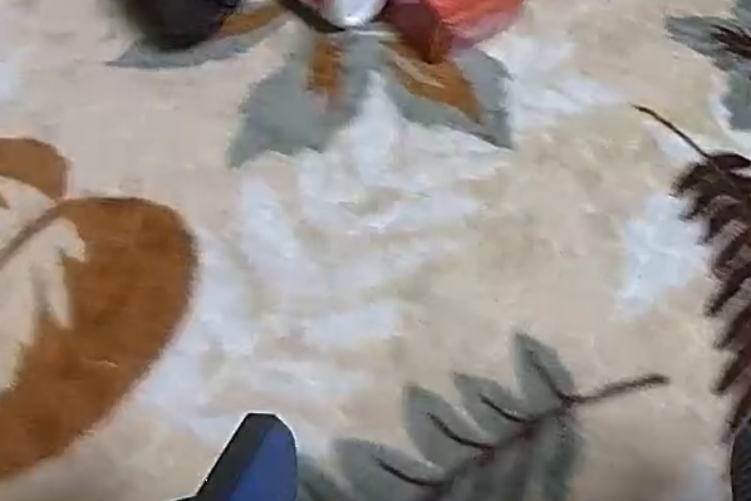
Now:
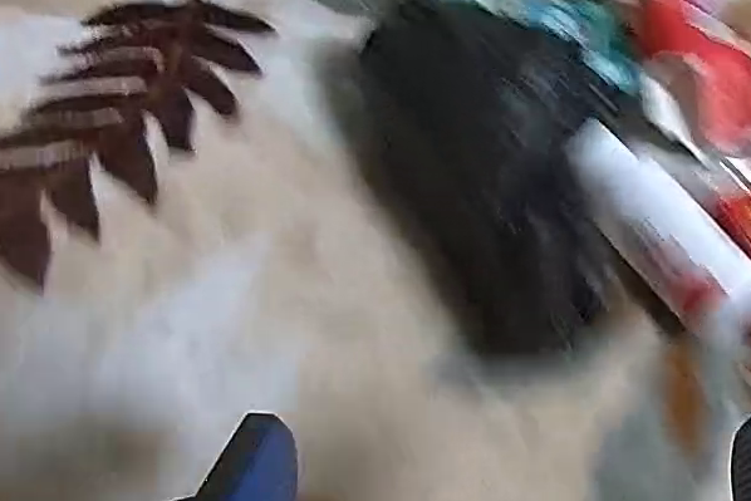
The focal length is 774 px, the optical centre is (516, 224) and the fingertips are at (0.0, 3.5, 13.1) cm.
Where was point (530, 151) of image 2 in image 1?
out of view
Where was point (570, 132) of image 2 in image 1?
out of view
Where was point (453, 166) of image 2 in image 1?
out of view
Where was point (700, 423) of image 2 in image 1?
[341, 81]
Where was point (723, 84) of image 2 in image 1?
out of view
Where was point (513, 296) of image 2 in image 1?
out of view
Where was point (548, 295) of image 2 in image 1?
out of view
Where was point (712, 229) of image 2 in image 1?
out of view
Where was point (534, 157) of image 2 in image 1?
out of view
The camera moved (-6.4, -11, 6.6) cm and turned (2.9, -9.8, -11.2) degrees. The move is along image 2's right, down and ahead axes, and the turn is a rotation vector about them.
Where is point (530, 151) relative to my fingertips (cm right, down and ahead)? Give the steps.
In image 1: out of view, so can't triangulate
Depth by eye ≈ 20.9 cm
Right of the camera = (x - centre x) · depth / focal length = (530 - 516) · 20.9 / 774 = 0.4 cm
Down from the camera = (y - centre y) · depth / focal length = (151 - 224) · 20.9 / 774 = -2.0 cm
From the fingertips = (right, down, depth) - fingertips = (0.4, -2.0, 20.9) - (0.0, 3.5, 13.1) = (0.4, -5.5, 7.8) cm
Between the fingers? no
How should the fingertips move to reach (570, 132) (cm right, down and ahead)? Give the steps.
In image 1: out of view, so can't triangulate
Depth by eye ≈ 20.9 cm
Right of the camera = (x - centre x) · depth / focal length = (570 - 516) · 20.9 / 774 = 1.5 cm
Down from the camera = (y - centre y) · depth / focal length = (132 - 224) · 20.9 / 774 = -2.5 cm
From the fingertips = (right, down, depth) - fingertips = (1.5, -2.5, 20.9) - (0.0, 3.5, 13.1) = (1.5, -6.0, 7.8) cm
Between the fingers? no
